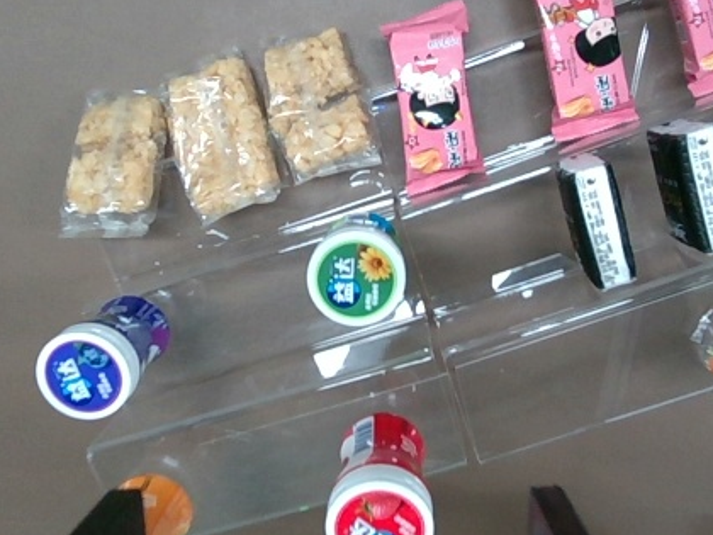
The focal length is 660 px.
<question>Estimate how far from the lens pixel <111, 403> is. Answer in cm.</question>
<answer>38.6 cm or so.</answer>
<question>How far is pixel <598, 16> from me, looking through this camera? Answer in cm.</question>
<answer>It's roughly 41.8 cm from the lens.</answer>
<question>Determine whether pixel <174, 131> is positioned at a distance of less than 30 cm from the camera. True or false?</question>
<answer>False.</answer>
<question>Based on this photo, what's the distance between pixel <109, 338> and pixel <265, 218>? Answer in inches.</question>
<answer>Roughly 7.1 in.</answer>
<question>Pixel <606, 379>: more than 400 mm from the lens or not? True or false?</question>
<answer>True.</answer>
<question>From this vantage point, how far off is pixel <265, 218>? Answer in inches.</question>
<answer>Looks like 20.7 in.</answer>
